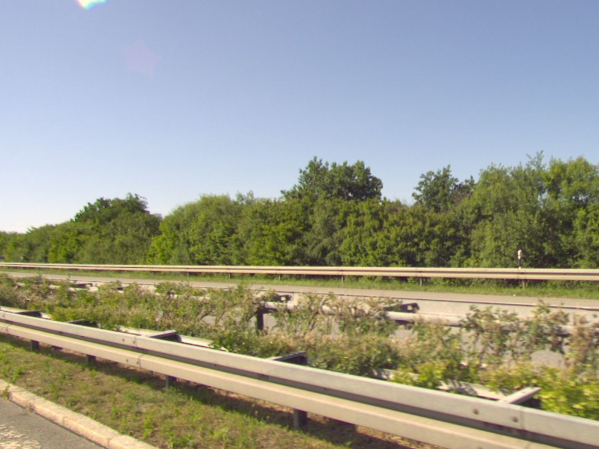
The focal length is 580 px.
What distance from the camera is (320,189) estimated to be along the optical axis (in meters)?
44.7

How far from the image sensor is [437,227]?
73.6 feet

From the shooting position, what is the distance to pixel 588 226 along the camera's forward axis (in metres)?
17.4

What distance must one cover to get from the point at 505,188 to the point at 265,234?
12.6 metres

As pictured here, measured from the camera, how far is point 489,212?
826 inches

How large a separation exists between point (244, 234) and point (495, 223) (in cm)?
1535

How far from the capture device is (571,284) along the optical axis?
58.6 ft

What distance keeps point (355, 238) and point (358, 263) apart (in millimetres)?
1067

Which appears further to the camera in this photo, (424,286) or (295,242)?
(295,242)

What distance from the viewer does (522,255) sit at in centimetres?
1907

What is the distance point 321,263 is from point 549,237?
1198 centimetres

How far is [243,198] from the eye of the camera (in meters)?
36.5

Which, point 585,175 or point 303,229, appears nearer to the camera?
point 585,175

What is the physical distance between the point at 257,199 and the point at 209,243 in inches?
152

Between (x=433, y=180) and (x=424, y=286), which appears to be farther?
(x=433, y=180)

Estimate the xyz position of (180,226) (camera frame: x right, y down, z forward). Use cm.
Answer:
(-721, 14, 3775)

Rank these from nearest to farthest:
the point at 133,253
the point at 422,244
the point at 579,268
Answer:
the point at 579,268
the point at 422,244
the point at 133,253

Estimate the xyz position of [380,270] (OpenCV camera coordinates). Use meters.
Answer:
(2.97, 1.62, 20.98)

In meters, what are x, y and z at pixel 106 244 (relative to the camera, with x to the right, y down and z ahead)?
(-14.41, 1.55, 47.13)

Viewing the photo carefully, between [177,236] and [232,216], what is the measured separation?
4.62 metres

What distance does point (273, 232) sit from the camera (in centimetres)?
2879

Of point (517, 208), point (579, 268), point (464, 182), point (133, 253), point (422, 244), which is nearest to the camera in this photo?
point (579, 268)

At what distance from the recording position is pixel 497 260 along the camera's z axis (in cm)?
2015
